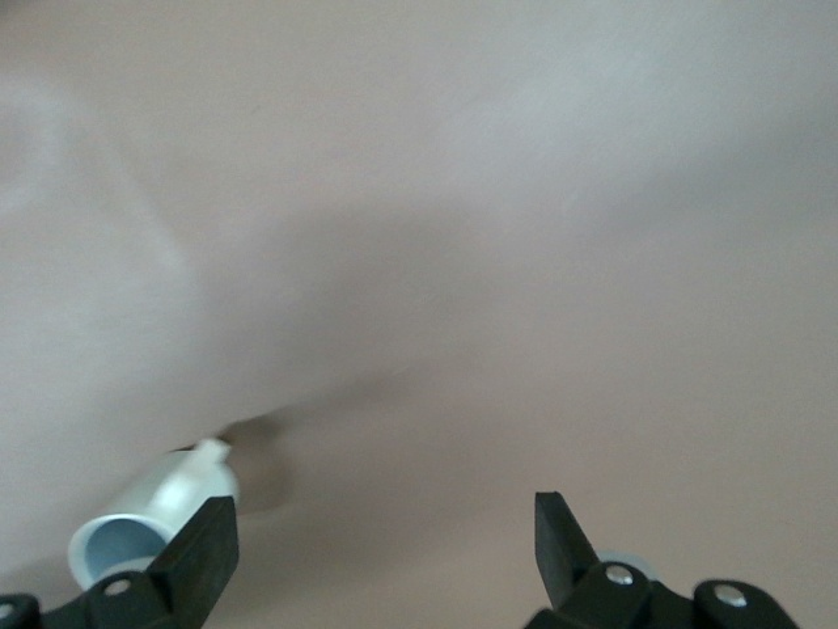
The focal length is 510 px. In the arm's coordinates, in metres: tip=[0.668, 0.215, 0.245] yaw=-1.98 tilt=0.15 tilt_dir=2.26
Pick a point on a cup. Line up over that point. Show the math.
Cup: at (135, 527)
Going straight down, the gripper lands at: (427, 311)
Gap right in the picture: about -0.213 m
Gap up in the picture: about -0.145 m
Picture right, in the arm's axes = (cos(yaw), sin(yaw)) = (cos(-1.98), sin(-1.98)) = (-0.398, -0.917)
Picture up, in the arm's axes = (-sin(yaw), cos(yaw)) = (0.917, -0.398)
Move = gap right * picture right + gap up * picture up = -0.213 * (-0.398, -0.917) + (-0.145) * (0.917, -0.398) = (-0.048, 0.253) m
Target = tip + move = (0.668, 0.215) + (-0.048, 0.253) = (0.620, 0.468) m
Length of the move = sqrt((-0.048)^2 + 0.253^2) = 0.258 m
Already lined up (within 0.02 m)? 0.258 >= 0.02, so no
